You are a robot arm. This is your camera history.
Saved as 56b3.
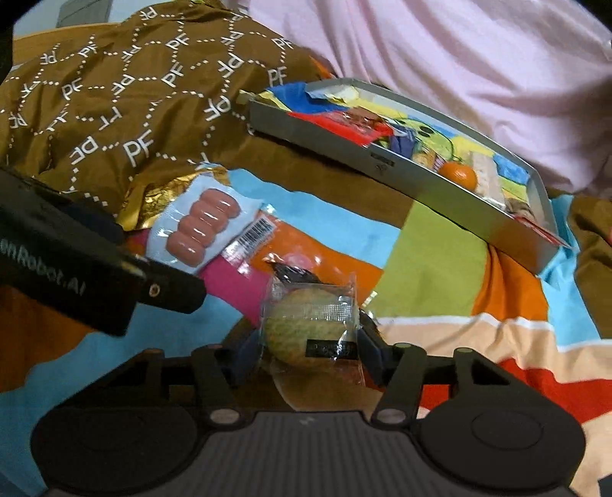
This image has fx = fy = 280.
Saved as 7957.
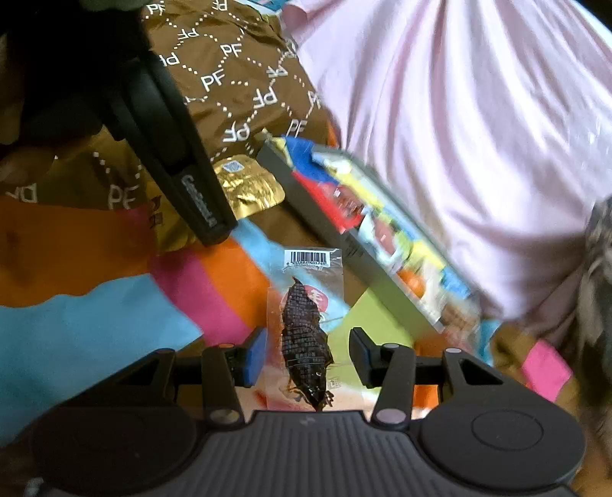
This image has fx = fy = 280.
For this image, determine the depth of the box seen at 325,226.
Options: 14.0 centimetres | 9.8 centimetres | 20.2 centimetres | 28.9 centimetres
28.9 centimetres
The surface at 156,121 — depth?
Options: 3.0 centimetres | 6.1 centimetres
6.1 centimetres
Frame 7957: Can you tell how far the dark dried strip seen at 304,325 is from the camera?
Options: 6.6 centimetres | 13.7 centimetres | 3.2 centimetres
13.7 centimetres
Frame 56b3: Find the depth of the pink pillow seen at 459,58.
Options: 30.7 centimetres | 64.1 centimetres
30.7 centimetres
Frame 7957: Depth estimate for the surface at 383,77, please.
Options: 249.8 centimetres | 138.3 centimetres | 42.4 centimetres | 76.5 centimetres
42.4 centimetres
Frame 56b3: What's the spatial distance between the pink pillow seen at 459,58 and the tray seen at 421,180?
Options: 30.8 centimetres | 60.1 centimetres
30.8 centimetres
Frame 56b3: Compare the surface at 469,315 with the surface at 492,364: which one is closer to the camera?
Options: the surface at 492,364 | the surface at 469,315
the surface at 492,364
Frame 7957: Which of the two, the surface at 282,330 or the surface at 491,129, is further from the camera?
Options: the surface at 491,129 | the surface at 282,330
the surface at 491,129
